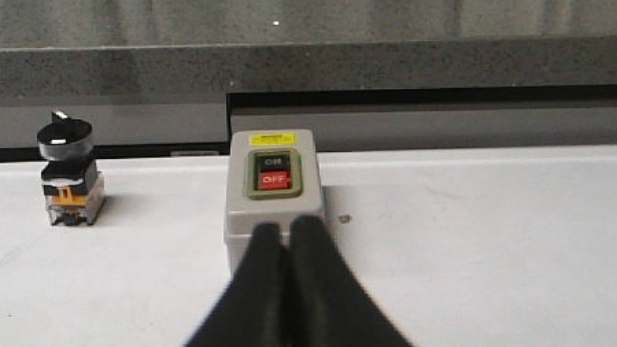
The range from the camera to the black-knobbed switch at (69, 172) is 43.6 centimetres.
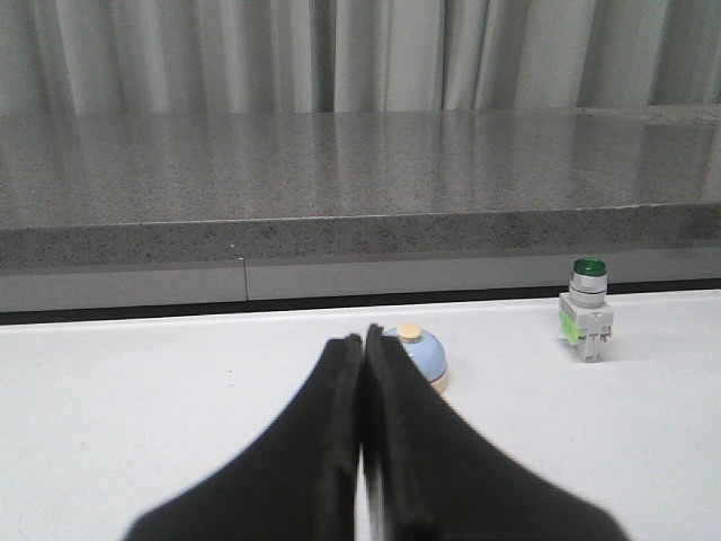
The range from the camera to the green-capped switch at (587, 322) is 44.6 centimetres.
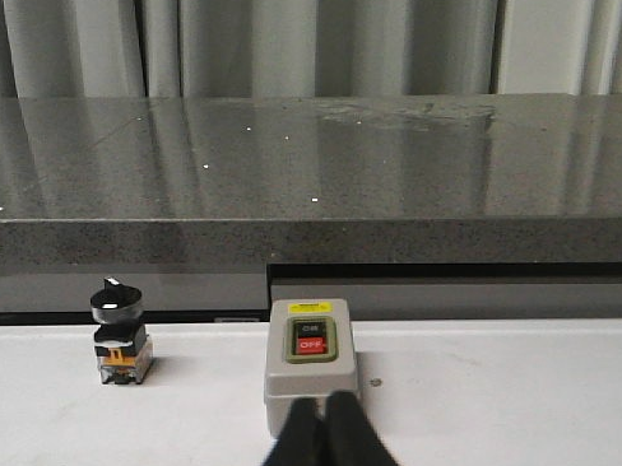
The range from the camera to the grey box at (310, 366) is 38.7 centimetres.
